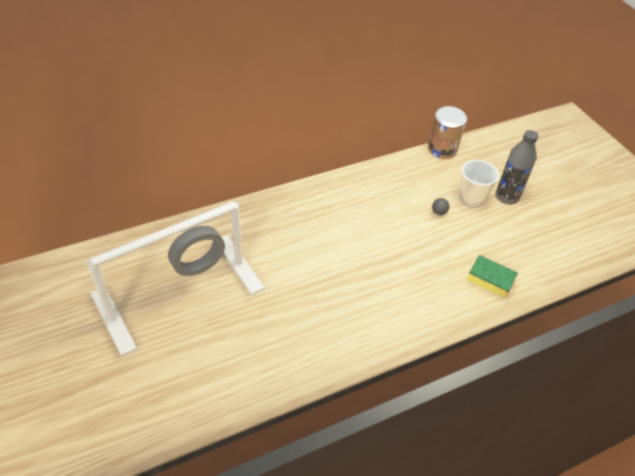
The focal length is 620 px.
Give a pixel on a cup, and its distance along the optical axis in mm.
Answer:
(479, 175), 1407 mm

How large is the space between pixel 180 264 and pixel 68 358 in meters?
0.259

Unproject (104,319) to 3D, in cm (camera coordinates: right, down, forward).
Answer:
(-39.6, 15.2, 115.2)

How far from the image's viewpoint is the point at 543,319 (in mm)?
2106

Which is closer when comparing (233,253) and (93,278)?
(93,278)

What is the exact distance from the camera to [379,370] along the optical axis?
1.121m

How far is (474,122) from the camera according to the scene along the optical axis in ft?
9.207

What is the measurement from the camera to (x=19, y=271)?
1.231 m

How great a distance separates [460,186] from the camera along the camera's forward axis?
4.569ft

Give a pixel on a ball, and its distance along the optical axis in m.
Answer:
[441, 206], 1.356 m

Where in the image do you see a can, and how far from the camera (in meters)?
(446, 133), 1.446 meters

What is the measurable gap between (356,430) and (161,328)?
0.522 m

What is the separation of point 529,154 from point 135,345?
887mm

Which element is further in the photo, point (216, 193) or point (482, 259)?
point (216, 193)

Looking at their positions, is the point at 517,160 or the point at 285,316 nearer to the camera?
the point at 285,316

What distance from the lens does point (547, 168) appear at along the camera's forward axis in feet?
4.949

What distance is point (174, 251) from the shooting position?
109.9 centimetres

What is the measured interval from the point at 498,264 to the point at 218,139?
1.665m

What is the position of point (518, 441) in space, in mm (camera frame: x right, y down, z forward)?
(396, 402, 1212)

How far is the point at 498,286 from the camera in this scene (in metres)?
1.227
